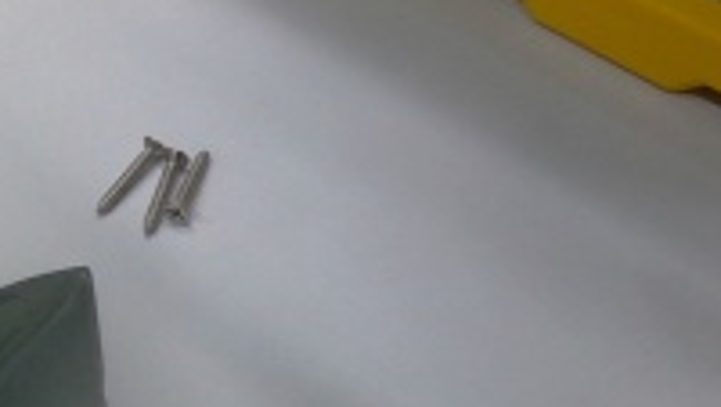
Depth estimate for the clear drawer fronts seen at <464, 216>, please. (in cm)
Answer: not in frame
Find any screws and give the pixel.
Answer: <167, 189>
